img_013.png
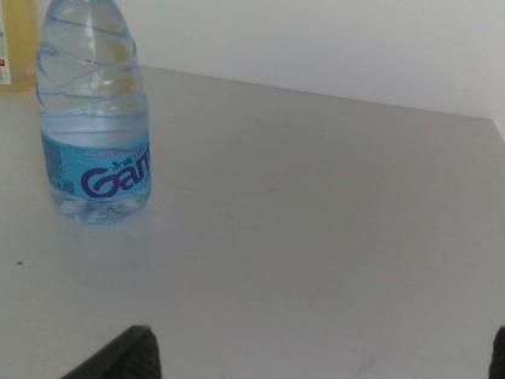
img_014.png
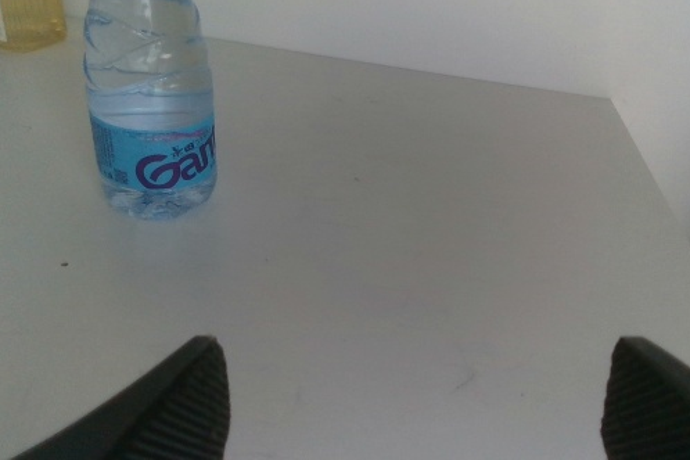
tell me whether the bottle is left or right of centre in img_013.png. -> Left
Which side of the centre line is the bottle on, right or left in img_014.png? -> Left
